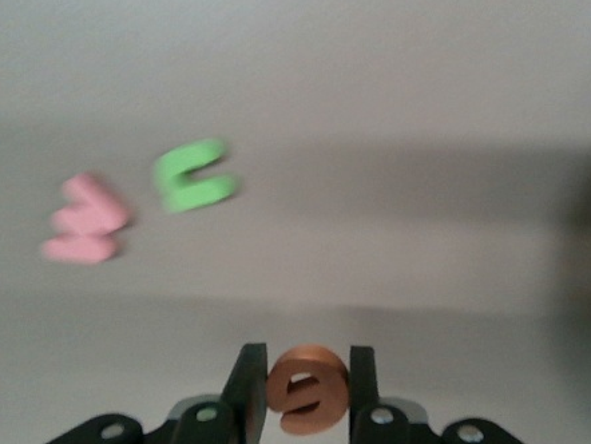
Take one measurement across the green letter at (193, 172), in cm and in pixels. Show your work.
Actual span ≈ 2.5 cm
Opposite edges: (184, 144), (204, 207)
Span in pixels = √((204 - 184)² + (207 - 144)²) = 66 px
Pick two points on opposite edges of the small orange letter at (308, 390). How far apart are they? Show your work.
Actual span ≈ 2.8 cm
Opposite edges: (308, 344), (308, 435)
Span in pixels = 435 - 344 = 91 px
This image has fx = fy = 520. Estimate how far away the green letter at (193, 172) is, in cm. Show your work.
Distance from the camera = focal length · actual span / span in pixels = 520 · 2.5 / 66 = 19.7 cm
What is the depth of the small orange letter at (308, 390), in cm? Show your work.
Distance from the camera = focal length · actual span / span in pixels = 520 · 2.8 / 91 = 16.0 cm
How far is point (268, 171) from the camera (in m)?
0.20
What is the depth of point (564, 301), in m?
0.21
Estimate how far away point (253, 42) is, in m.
0.19
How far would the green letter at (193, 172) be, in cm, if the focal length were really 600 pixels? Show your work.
Distance from the camera = focal length · actual span / span in pixels = 600 · 2.5 / 66 = 22.7 cm
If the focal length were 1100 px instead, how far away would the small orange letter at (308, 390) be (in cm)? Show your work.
Distance from the camera = focal length · actual span / span in pixels = 1100 · 2.8 / 91 = 33.8 cm
